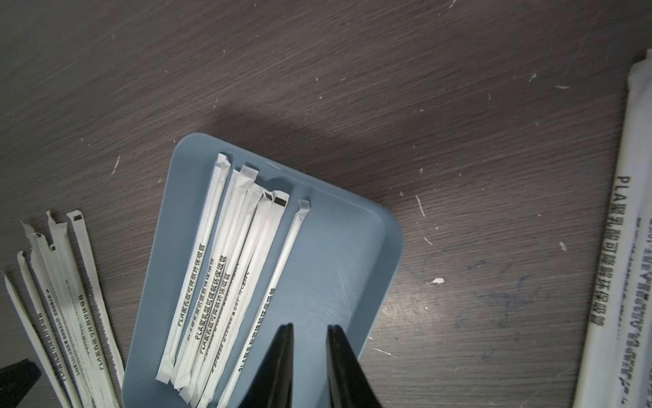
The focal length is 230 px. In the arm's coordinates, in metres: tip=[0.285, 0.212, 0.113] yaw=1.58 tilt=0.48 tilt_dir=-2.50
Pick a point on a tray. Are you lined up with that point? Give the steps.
Tray: pixel (345, 257)
Where the gripper would land: (353, 261)
Offset right in the image ≈ -0.007 m
Offset up in the image ≈ 0.003 m
Image right, in the arm's axes = (cos(yaw), sin(yaw)) = (cos(1.58), sin(1.58)) = (-0.009, 1.000)
Image up, in the arm's axes = (-sin(yaw), cos(yaw)) = (-1.000, -0.009)
Move = offset right * image right + offset up * image up = -0.007 * (-0.009, 1.000) + 0.003 * (-1.000, -0.009) = (-0.003, -0.007) m
Goal = tip + move = (0.285, 0.212) + (-0.003, -0.007) = (0.282, 0.205) m
Distance to move = sqrt((-0.003)^2 + (-0.007)^2) = 0.008 m
Lined up (within 0.02 m)? 0.008 < 0.02, so yes
